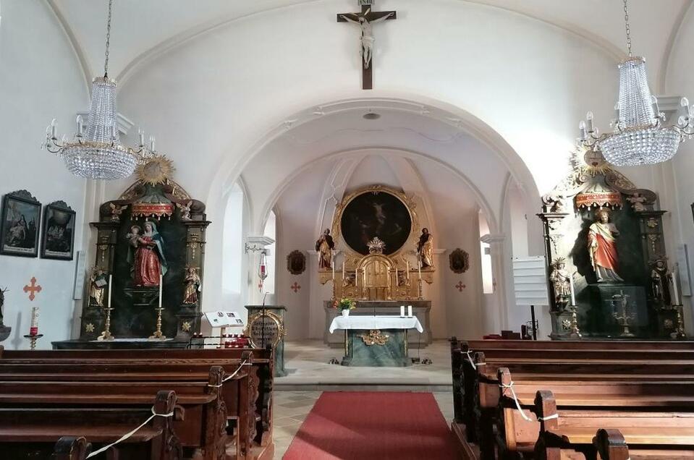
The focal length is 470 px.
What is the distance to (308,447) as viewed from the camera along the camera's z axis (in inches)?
180

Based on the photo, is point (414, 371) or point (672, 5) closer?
point (672, 5)

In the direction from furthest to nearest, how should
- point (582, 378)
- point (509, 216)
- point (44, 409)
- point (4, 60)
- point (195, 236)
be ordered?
1. point (509, 216)
2. point (195, 236)
3. point (4, 60)
4. point (582, 378)
5. point (44, 409)

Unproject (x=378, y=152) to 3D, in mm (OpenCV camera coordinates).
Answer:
(840, -2033, 12391)

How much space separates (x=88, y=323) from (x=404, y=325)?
544cm

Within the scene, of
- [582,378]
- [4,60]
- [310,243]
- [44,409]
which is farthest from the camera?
[310,243]

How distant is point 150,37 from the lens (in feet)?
25.1

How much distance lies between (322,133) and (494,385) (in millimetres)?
8295

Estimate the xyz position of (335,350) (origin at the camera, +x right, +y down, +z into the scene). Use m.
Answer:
(-0.30, 3.15, 12.27)

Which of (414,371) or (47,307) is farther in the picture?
(414,371)

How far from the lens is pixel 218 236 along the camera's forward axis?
8180 millimetres

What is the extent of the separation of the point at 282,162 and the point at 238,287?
3215mm

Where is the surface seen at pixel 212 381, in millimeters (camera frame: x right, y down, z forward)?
(-810, 912, 2826)

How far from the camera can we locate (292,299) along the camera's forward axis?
15289mm

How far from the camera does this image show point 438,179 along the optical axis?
1430 centimetres

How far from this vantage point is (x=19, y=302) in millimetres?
6043

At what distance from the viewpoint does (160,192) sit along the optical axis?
25.2 feet

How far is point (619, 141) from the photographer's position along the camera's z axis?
4.80 meters

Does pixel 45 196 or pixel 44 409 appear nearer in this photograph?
pixel 44 409

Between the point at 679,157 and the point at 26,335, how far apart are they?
31.0 feet

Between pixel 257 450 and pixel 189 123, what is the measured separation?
5.69 meters

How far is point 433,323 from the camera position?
14727 millimetres

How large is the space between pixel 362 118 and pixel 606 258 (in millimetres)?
5659
